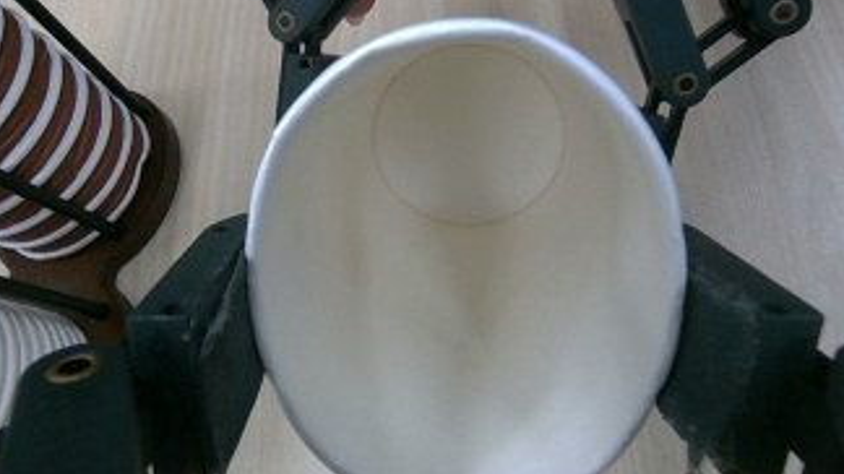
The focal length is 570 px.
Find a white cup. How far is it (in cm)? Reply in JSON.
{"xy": [464, 253], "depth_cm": 12.4}
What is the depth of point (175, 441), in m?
0.067
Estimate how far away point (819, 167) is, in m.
0.202
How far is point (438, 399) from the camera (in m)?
0.094
